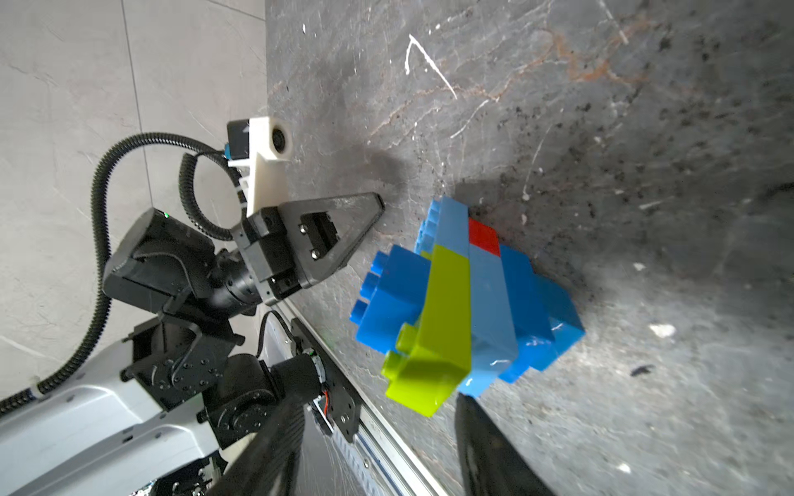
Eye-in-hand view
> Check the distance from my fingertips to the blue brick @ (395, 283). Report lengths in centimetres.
4.1 centimetres
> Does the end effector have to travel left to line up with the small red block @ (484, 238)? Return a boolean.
false
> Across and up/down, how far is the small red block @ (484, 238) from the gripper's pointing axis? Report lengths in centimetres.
right 5.6 centimetres / up 2.3 centimetres
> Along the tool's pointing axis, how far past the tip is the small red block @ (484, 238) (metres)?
0.081 metres
